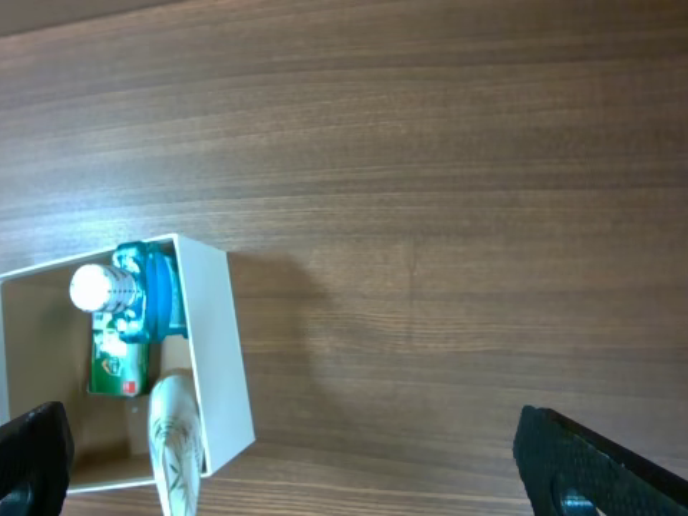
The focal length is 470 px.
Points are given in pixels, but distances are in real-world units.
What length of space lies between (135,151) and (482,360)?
0.410 metres

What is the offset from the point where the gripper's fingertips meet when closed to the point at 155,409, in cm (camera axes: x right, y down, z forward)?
(-12.9, 7.6, 23.3)

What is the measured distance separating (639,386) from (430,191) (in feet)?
0.768

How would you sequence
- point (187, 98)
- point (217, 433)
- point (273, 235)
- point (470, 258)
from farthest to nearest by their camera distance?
point (187, 98), point (273, 235), point (470, 258), point (217, 433)

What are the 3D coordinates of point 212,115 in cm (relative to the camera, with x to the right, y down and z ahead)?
(-14.0, -15.1, 48.1)

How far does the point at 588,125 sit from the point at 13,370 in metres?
0.552

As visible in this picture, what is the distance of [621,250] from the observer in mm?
411

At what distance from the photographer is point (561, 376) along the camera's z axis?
0.404m

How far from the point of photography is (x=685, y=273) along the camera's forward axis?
40.2 centimetres

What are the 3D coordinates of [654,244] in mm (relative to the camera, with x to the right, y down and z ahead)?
(258, -11, 408)

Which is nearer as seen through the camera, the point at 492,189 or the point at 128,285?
the point at 128,285

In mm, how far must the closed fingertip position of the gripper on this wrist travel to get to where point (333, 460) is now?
357

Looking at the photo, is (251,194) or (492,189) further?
(251,194)

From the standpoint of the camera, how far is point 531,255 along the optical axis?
1.378ft

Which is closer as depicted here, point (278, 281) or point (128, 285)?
point (128, 285)

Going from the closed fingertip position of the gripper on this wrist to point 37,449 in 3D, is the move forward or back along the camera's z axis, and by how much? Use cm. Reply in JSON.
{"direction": "back", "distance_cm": 1.7}

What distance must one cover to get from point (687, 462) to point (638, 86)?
31.3 centimetres

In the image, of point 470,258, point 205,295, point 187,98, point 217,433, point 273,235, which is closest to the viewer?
point 217,433

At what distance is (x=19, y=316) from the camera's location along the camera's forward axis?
0.399m

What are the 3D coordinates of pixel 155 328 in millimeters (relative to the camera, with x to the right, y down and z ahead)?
(-140, 53, 333)

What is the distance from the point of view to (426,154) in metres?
0.444

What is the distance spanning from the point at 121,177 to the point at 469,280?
376 mm

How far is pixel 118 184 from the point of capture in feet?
1.597

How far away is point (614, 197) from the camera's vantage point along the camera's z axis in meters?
0.417

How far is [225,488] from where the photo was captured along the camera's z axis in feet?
1.407

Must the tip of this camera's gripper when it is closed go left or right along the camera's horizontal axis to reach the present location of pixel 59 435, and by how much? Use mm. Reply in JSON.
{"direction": "left", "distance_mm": 47}

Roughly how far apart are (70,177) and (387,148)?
0.352 meters
